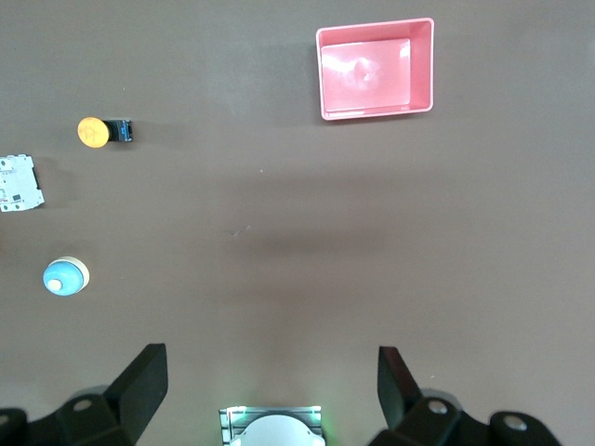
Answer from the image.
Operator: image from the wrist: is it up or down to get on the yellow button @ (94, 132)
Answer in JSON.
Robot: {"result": "up"}
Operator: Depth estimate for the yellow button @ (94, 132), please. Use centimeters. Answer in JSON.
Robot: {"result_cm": 46.2}
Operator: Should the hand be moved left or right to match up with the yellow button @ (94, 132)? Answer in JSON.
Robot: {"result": "left"}
